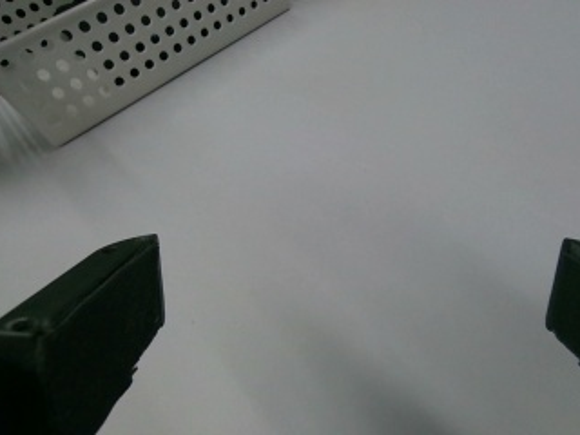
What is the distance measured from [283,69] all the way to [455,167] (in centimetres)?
18.4

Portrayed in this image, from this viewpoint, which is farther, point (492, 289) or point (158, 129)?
point (158, 129)

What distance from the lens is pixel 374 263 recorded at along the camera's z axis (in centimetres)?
18.8

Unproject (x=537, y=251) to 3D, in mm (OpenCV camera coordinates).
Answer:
(111, 15, 169)

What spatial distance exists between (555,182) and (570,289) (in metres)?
0.142

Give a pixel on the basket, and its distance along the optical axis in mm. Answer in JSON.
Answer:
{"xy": [113, 55], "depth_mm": 327}

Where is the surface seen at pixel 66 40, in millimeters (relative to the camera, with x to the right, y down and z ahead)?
(-167, -133, 305)

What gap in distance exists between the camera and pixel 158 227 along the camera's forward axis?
0.246 meters

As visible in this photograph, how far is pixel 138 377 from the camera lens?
0.600 feet

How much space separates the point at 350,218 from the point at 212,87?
0.202m

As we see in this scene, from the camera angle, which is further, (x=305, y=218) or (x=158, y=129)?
(x=158, y=129)

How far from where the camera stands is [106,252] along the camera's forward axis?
0.081 metres

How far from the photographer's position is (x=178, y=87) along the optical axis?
1.186 ft

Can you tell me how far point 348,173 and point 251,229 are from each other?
6.6cm

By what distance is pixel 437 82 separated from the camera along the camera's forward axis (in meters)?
0.269

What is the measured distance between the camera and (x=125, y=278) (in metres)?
0.075

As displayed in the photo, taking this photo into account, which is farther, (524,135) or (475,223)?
(524,135)

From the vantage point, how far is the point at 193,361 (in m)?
0.181
